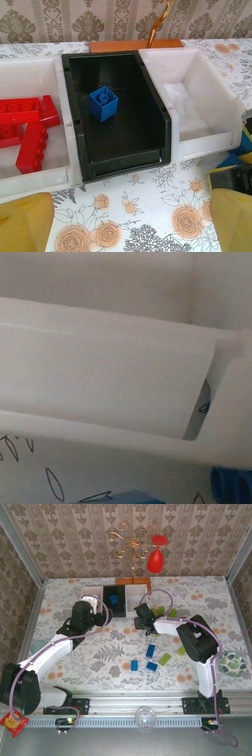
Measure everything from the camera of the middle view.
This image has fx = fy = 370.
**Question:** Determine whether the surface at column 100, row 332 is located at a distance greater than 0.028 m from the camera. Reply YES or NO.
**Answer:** YES

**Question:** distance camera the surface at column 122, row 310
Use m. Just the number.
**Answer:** 0.108

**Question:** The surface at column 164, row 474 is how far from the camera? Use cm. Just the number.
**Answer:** 9.9

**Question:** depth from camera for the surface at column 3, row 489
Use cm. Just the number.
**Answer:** 9.4

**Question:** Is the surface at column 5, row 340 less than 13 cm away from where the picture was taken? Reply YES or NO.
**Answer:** YES

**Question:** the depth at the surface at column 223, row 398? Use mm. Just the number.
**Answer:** 63

